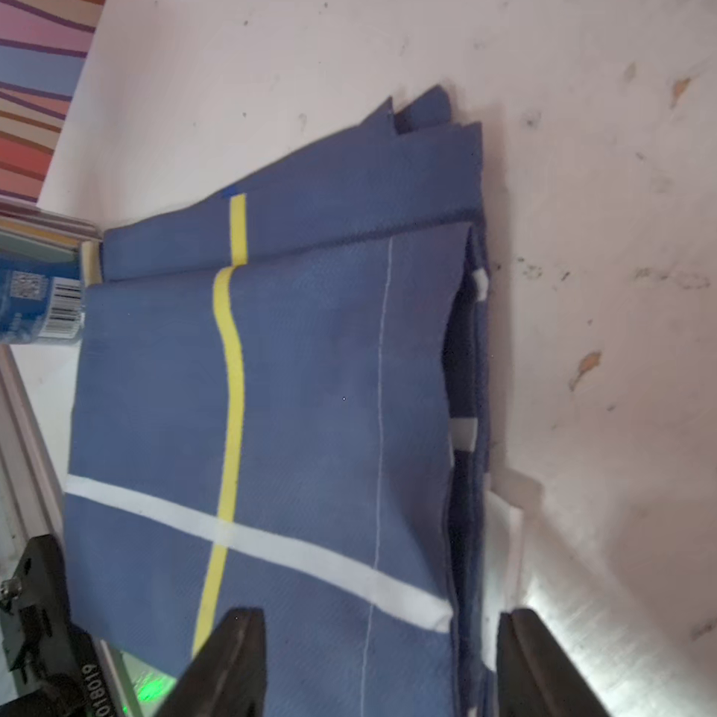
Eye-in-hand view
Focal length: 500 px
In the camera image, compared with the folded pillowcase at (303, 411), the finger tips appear lower.
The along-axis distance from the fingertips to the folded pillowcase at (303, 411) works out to 7.6 centimeters.
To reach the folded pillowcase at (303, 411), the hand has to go left.
